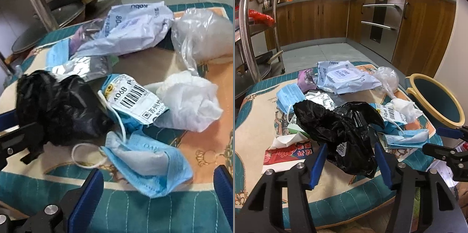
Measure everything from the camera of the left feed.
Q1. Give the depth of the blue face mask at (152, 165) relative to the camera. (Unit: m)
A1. 0.128 m

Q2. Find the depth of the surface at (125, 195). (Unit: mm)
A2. 165 mm

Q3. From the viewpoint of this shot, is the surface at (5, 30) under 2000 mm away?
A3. Yep

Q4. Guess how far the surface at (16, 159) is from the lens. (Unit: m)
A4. 0.251 m

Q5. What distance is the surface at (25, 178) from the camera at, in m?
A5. 0.222 m

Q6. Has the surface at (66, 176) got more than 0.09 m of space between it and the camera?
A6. Yep

